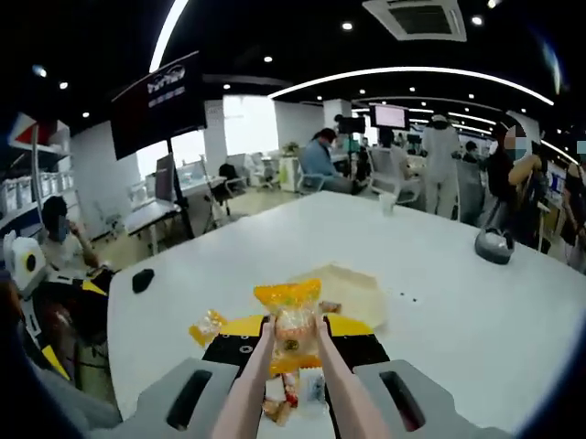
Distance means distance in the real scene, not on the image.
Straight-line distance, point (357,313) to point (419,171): 2.53 m.
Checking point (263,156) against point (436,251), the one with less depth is point (436,251).
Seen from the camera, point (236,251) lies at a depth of 0.59 m.
